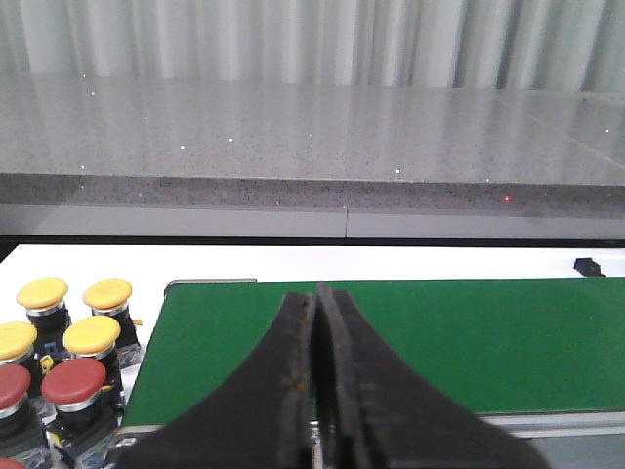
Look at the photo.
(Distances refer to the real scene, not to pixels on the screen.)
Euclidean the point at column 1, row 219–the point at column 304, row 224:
14.6 inches
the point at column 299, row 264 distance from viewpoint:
23.2 inches
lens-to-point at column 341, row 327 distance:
3.6 inches
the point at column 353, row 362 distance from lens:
3.1 inches
